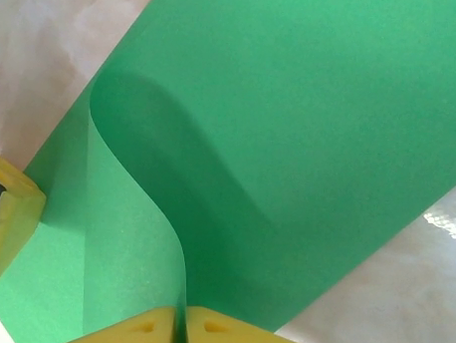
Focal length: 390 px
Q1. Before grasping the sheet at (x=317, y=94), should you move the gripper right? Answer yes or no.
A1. yes

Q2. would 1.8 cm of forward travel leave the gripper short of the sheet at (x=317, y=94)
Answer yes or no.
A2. yes

